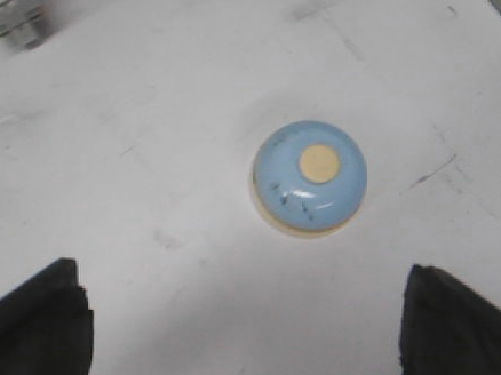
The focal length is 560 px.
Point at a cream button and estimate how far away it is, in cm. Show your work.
Position in the image: (318, 165)
Edge pixels: (299, 164), (340, 164)
Apparent size = 340 − 299 = 41 px
Actual size ≈ 2.0 cm
Distance = focal length × actual size / apparent size = 560 × 2.0 / 41 = 27.3 cm
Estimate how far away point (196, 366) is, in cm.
28.3
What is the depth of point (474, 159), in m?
0.321
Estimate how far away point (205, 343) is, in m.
0.286
